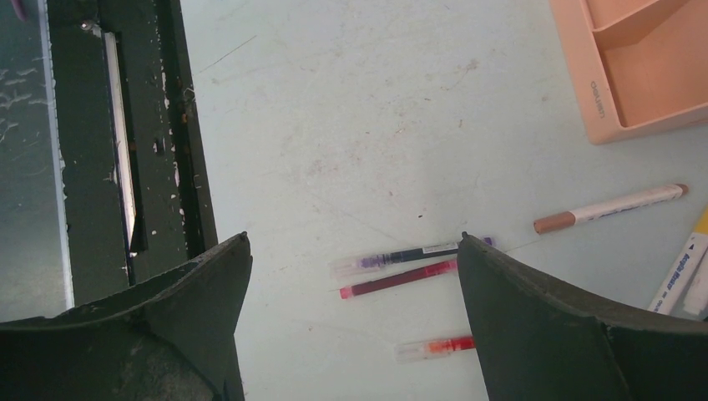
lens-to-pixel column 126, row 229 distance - 13.5 in.
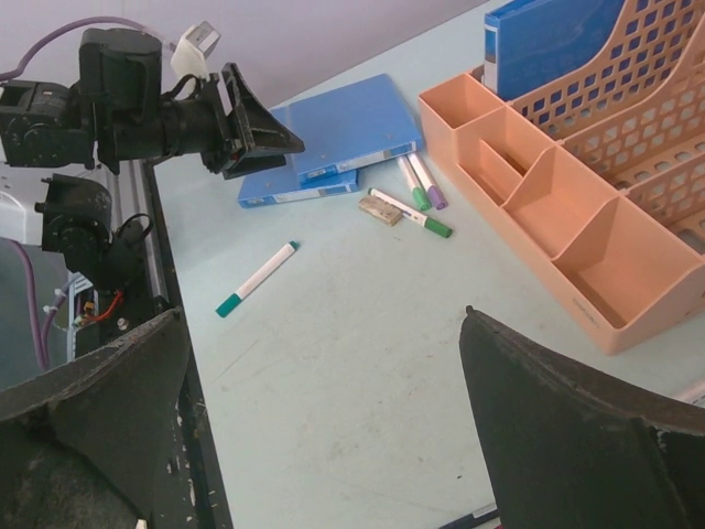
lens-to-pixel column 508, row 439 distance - 4.4 in.
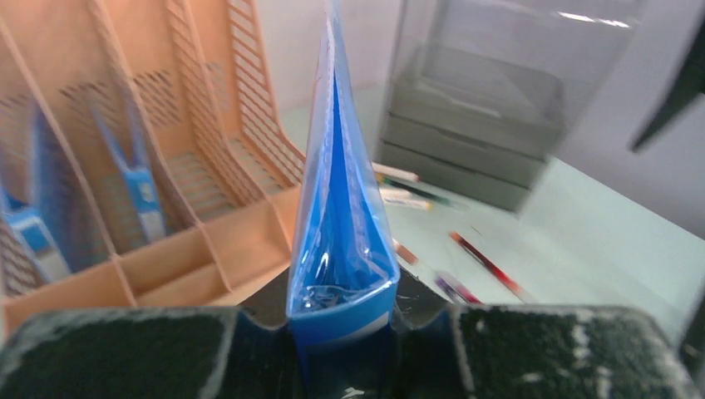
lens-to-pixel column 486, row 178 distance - 21.8 in.
